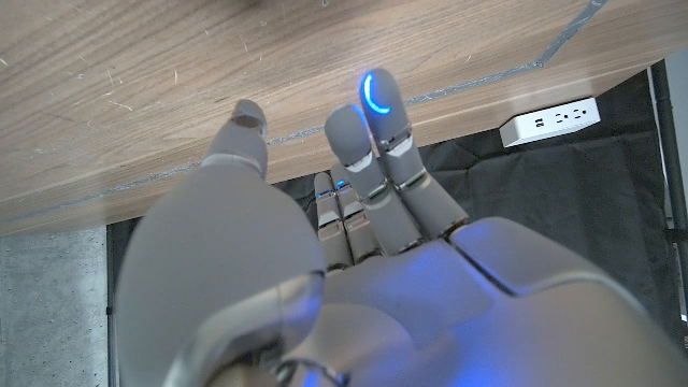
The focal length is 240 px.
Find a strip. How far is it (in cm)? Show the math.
Location: (548, 116)
Opposite edges: (546, 109), (553, 136)
Span in the image = √((553 - 546)² + (136 - 109)²) = 28 px
Real span ≈ 5.1 cm
Depth = focal length × real span / span in the image = 240 × 5.1 / 28 = 43.7 cm
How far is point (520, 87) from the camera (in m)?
0.353
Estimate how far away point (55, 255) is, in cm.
74.5
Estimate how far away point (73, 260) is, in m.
0.785
